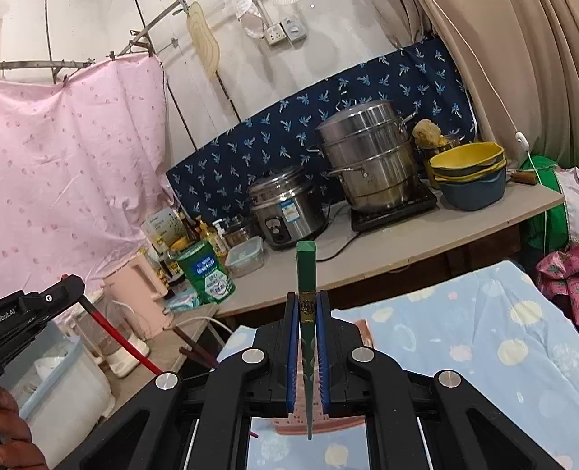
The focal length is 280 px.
please estimate depth for point column 391, row 211
Report lengths in centimeters. Digits only.
80.3

depth of point column 126, row 266
Report lengths in centimeters. Digits only.
73.4

distance camera point column 104, row 175
Report lengths in centimeters. Digits only.
98.3

Please estimate how far point column 214, row 119 lies from point column 126, row 266. Report lengths in centimeters. Digits only.
86.3

Depth check: is point column 237, row 359 in front of point column 186, row 93 from the camera's point of view? Return a boolean.
true

Could you estimate how far point column 140, row 60 is from the camera? Report lengths in centimeters. Digits only.
105.8

Distance, point column 391, row 211 to point column 186, row 93? Report lengths in centimeters. Digits only.
115.7

Camera-to-point column 214, row 119 range? Report lengths in centimeters. Digits only.
127.1

